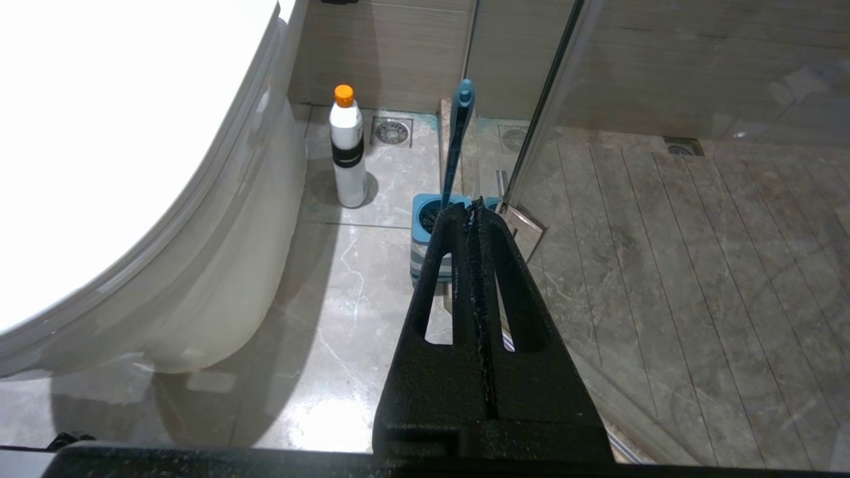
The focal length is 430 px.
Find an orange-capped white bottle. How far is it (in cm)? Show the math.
Pixel: (348, 149)
Edges: (331, 147), (364, 145)
Size in the image = √((364 - 331)² + (147 - 145)²) = 33 px
Real size ≈ 5.9 cm
Depth = focal length · real size / size in the image = 430 · 5.9 / 33 = 76.9 cm
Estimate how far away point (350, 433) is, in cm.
68.1
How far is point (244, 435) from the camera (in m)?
0.671
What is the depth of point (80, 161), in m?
0.387
